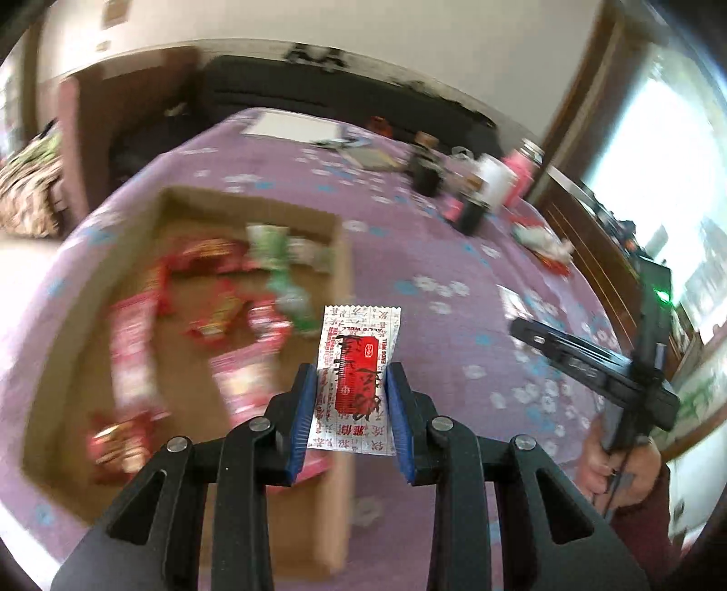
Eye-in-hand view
<question>Identify whichever of the spot at pixel (187,354) and the spot at pixel (479,255) lies farther from the camera.</question>
<answer>spot at pixel (479,255)</answer>
<question>I need to know: is the spot at pixel (346,212) over 6 inches from the camera?</question>
<answer>Yes</answer>
<question>Distance of the spot at pixel (319,83) from the lens (inches)? Leave out the unit.</question>
<answer>45.1</answer>
<question>Checking: how far is the spot at pixel (479,255) from the spot at pixel (187,354) (inches)? Leave out the unit.</question>
<answer>15.5</answer>
